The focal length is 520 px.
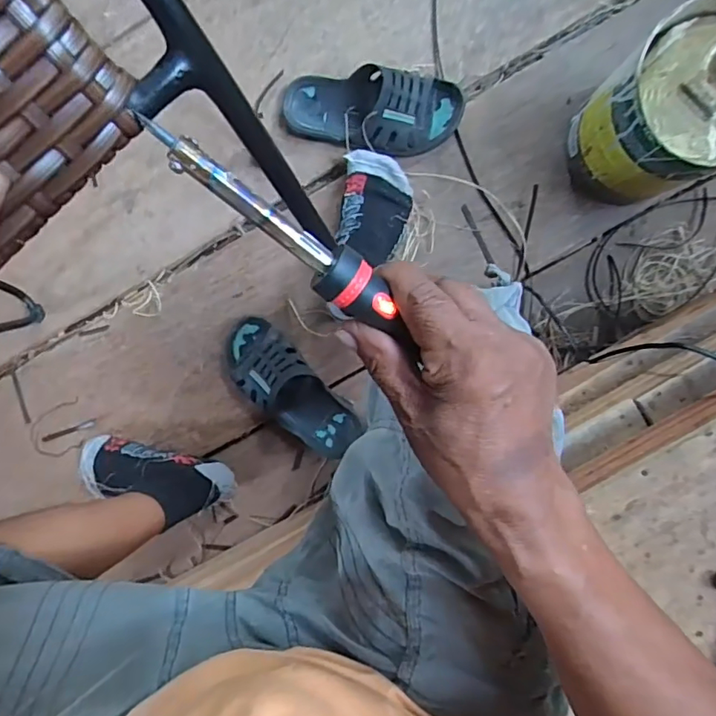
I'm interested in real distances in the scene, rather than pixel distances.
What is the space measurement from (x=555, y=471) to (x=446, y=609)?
14.8 centimetres

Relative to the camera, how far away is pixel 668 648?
0.252 metres

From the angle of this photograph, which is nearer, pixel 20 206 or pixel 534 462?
pixel 20 206

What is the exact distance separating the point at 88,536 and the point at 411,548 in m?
0.401

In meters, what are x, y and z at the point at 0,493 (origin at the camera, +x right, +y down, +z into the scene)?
(-0.560, 0.212, 0.820)

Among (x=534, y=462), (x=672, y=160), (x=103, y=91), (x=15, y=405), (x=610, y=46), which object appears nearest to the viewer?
(x=103, y=91)

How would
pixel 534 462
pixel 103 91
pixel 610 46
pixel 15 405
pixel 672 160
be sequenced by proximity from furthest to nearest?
pixel 15 405 > pixel 610 46 > pixel 672 160 > pixel 534 462 > pixel 103 91

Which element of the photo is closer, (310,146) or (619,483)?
(619,483)

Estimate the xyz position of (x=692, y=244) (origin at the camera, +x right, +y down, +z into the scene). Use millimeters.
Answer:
(475, -161, 745)

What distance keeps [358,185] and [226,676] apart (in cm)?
57.9

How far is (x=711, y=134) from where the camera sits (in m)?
0.549

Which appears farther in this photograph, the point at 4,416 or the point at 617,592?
the point at 4,416

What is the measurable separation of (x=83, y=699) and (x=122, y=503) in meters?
0.254

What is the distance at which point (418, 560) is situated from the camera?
335 millimetres

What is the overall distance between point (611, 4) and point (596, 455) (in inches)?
24.53

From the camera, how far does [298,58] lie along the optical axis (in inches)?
28.97

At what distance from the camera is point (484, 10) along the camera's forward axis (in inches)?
28.47

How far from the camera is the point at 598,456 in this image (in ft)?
1.704

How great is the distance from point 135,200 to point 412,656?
71.4cm

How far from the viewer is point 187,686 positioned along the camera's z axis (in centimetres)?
34.1

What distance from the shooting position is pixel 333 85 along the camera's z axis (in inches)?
28.57

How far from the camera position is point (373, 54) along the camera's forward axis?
2.438 ft

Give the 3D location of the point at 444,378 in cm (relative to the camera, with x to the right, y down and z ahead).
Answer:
(3.6, 0.8, 21.6)
